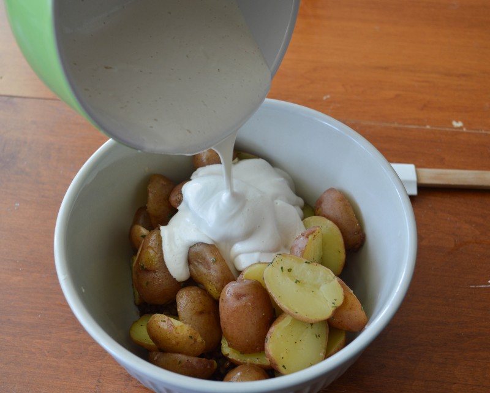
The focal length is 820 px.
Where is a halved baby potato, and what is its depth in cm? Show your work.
Location: (303, 288)
Edge pixels: (267, 267), (336, 308)
Size in the image = √((336 − 267)² + (308 − 267)²) = 80 px
Actual size ≈ 5.5 cm
Depth = focal length × actual size / size in the image = 820 × 5.5 / 80 = 56.4 cm
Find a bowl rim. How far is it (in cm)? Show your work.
Location: (250, 385)
Edge pixels: (66, 297), (414, 265)
Size in the image = √((414 − 66)² + (297 − 265)²) = 349 px
Actual size ≈ 22.3 cm
Depth = focal length × actual size / size in the image = 820 × 22.3 / 349 = 52.4 cm
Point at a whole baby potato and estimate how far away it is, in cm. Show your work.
Location: (153, 272)
Edge pixels: (146, 235), (159, 303)
Size in the image = √((159 − 146)² + (303 − 235)²) = 69 px
Actual size ≈ 5.2 cm
Depth = focal length × actual size / size in the image = 820 × 5.2 / 69 = 61.8 cm
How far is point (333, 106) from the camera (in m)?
0.786
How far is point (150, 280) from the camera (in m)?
0.609
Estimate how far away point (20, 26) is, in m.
0.452
